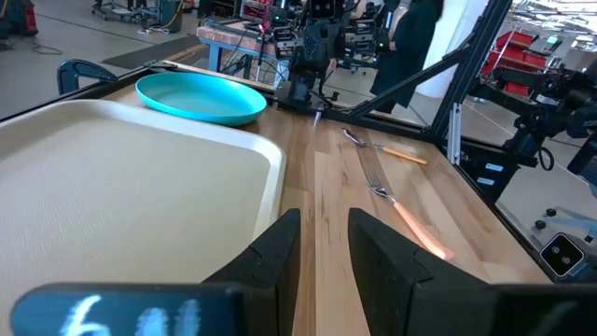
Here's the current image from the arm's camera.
Aligning the claw with the orange handle @ 413,223 in the tool frame takes 14.6 cm to the right and 15.6 cm down.
Taken left-right from the claw, the fork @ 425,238 is located 15.3 cm to the right.
The gripper's remaining advance to be level with the orange handle @ 413,223 is 27.3 cm.
Looking through the wrist camera, the vertical separation between the gripper's forward line and the fork is 16.2 cm down.
The forward distance from the fingertips along the gripper's pointing direction to the fork is 24.4 cm.
